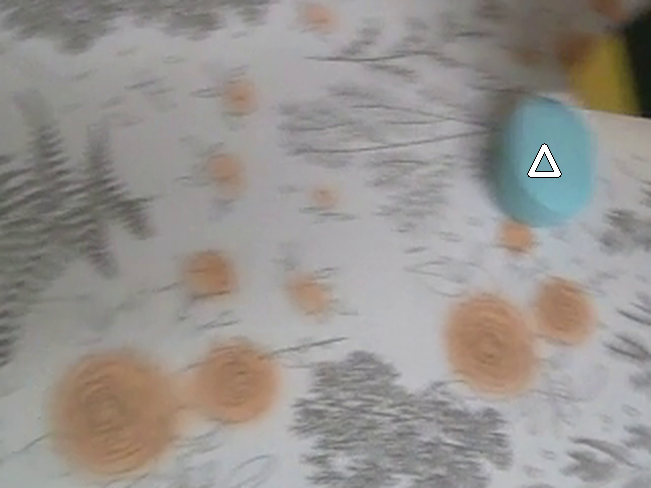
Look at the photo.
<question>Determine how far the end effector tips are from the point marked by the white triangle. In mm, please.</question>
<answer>About 264 millimeters</answer>
